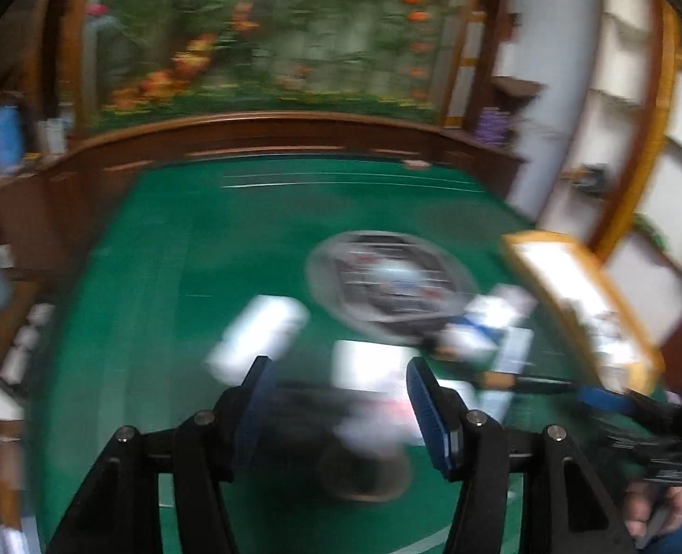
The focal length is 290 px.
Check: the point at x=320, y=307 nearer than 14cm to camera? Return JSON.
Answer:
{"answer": false}
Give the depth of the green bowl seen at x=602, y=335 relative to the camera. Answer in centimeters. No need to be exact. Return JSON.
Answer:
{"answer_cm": null}
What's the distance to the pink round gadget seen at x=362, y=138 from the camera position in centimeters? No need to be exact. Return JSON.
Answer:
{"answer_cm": null}
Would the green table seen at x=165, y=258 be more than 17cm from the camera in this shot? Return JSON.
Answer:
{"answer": true}
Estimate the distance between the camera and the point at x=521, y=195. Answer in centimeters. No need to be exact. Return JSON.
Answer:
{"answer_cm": 152}
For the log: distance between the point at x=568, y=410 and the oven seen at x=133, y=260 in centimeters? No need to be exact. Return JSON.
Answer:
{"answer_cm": null}
